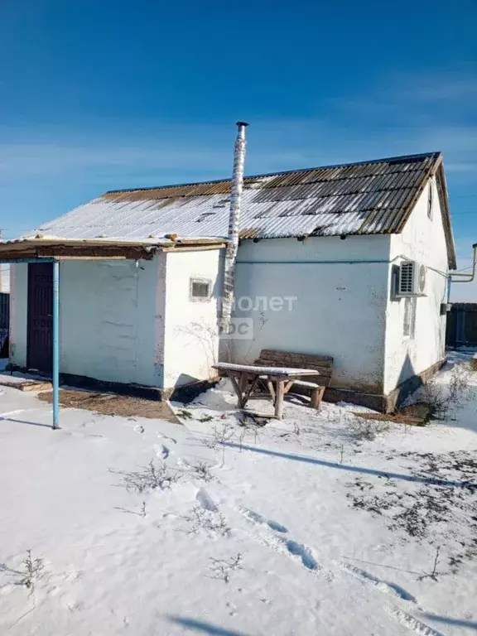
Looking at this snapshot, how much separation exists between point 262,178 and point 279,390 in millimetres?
7871

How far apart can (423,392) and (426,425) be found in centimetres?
299

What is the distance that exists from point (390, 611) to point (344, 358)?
5945 millimetres

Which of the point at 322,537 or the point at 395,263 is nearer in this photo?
the point at 322,537

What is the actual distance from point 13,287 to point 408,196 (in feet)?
28.7

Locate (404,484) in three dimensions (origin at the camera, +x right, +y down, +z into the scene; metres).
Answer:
(1.88, 1.88, 5.18)

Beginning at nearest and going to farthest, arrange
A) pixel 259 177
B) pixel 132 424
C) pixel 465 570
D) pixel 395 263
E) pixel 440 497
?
pixel 465 570 → pixel 440 497 → pixel 132 424 → pixel 395 263 → pixel 259 177

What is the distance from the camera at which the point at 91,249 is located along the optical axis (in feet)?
23.1

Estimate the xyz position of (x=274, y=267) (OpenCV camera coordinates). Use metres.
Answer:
(0.76, -1.05, 9.60)

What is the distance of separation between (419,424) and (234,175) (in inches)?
252

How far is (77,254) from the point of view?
6.80 m

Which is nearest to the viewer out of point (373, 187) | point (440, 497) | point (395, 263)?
point (440, 497)

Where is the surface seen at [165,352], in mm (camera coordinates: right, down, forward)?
(-1307, 613, 8133)

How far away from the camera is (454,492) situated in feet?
16.5

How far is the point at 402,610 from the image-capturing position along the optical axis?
3.07 metres

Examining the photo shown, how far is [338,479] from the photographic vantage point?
17.2ft

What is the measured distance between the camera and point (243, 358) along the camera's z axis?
995 cm

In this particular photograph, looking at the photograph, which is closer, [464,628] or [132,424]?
[464,628]

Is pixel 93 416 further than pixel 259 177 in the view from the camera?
No

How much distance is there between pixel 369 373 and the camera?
852cm

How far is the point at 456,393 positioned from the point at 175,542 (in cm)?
852

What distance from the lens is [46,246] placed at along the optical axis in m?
7.13

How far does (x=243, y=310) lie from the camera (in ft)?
32.8
